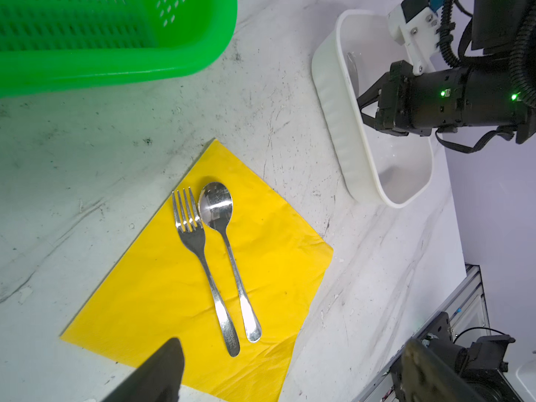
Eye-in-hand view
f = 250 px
Would it be wrong to say the part of the yellow napkin at pixel [152, 301] is in the left half of the picture?
(a) yes
(b) no
(b) no
If the camera image were accidentally flipped horizontally once, which side of the gripper would the spoon at pixel [214, 201] be on, left or right?
(a) right
(b) left
(a) right
For the part of the yellow napkin at pixel [152, 301] to be deleted by the crop, which half of the frame should be trimmed off, right or left?
(a) right
(b) left
(b) left
